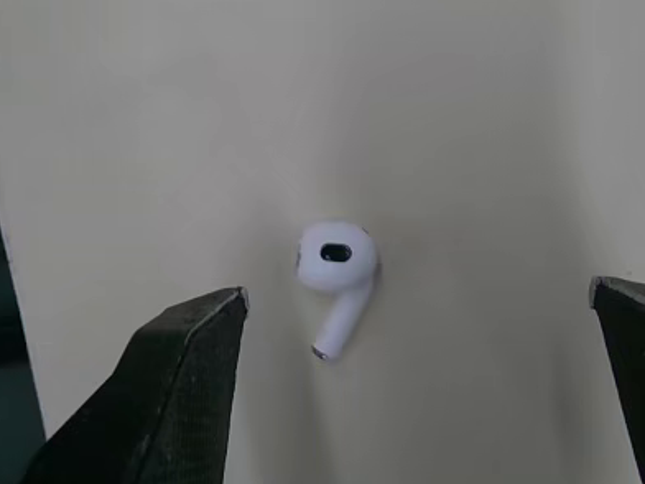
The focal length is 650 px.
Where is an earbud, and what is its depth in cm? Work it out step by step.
Location: (338, 262)
Edge pixels: (322, 359), (343, 222)
Span in pixels = √((343 - 322)² + (359 - 222)²) = 139 px
Physical span ≈ 3.0 cm
Depth = focal length · physical span / span in pixels = 650 · 3.0 / 139 = 14.0 cm
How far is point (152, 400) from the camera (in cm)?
6.6
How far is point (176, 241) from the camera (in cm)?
13.7
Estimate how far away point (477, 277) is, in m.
0.14
